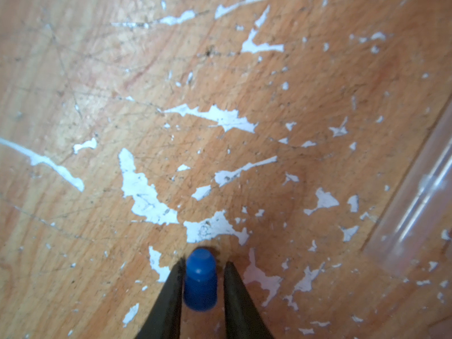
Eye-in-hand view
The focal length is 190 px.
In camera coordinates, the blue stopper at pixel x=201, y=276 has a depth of 3.4 in.
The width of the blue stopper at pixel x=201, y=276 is 0.6 in.
